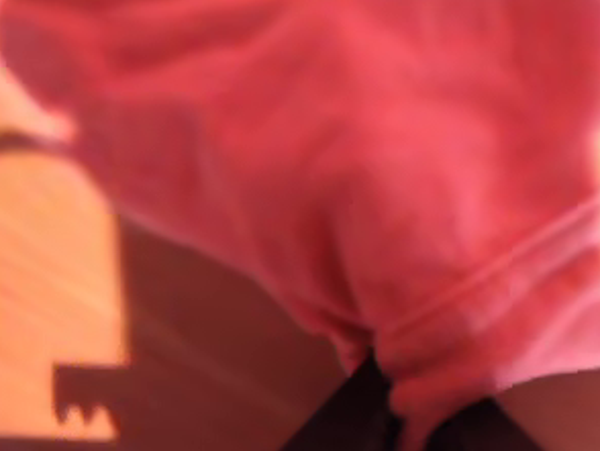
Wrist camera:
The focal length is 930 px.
I need the actual distance from the spot at pixel x=90, y=52 to the underwear @ x=339, y=101, not the on-screen one. Give it in centimetres. Reply in plain English. Answer: About 3.7 centimetres, straight-line.
Camera-to-underwear @ x=339, y=101 range? Give it in centimetres. Reply in plain English. Answer: It's 13.2 centimetres away.
How far is the spot at pixel x=101, y=119 from where the picture was taken? Give it in centimetres. Reply in plain English. Answer: The spot at pixel x=101, y=119 sits about 13.8 centimetres away.
